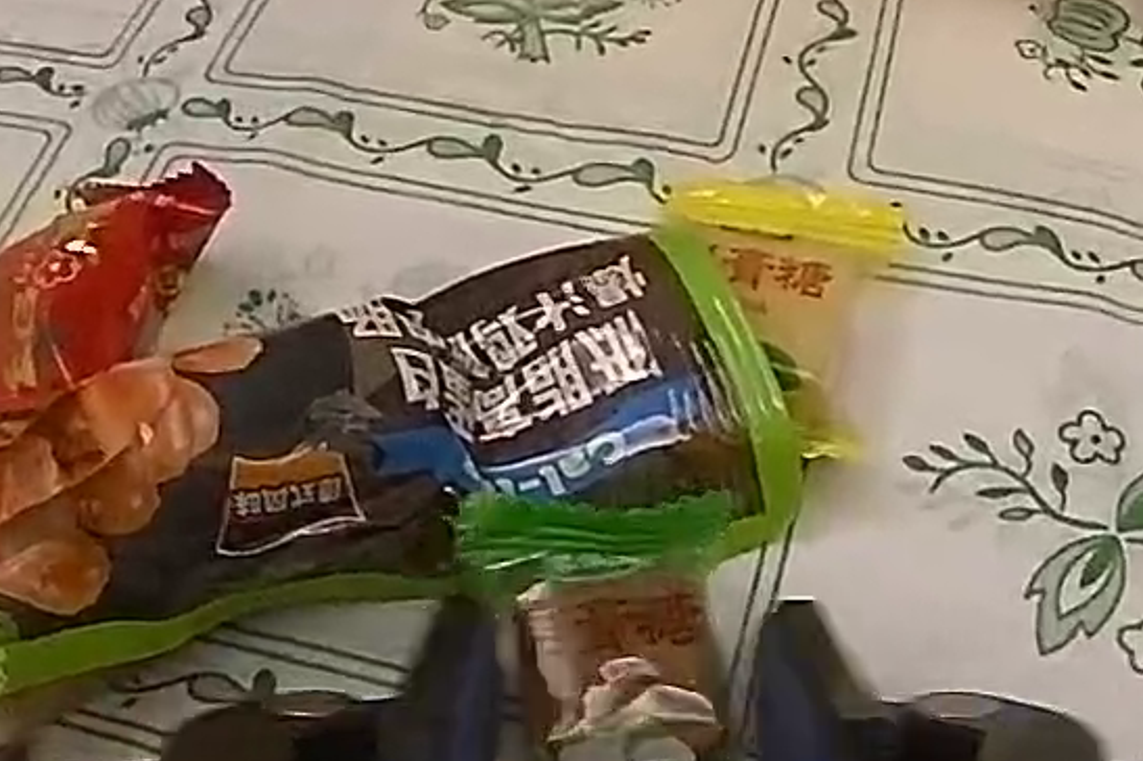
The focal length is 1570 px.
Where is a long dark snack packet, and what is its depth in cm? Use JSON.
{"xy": [182, 494], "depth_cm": 15.5}
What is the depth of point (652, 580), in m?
0.161
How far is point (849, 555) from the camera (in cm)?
17.9
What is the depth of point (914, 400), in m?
0.193
